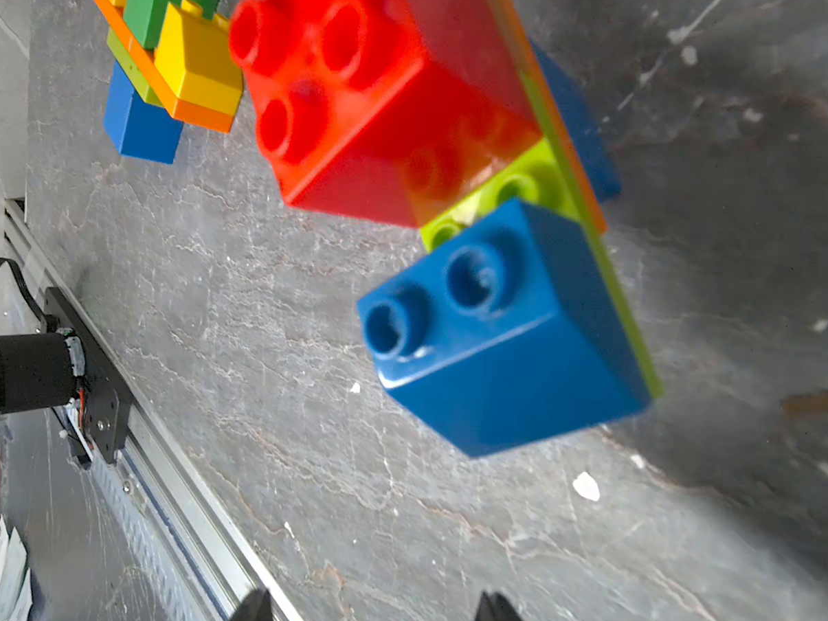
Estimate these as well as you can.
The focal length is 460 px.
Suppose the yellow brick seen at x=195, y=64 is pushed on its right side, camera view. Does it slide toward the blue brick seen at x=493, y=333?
no
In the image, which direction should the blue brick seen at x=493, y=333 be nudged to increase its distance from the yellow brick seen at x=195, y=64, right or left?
right
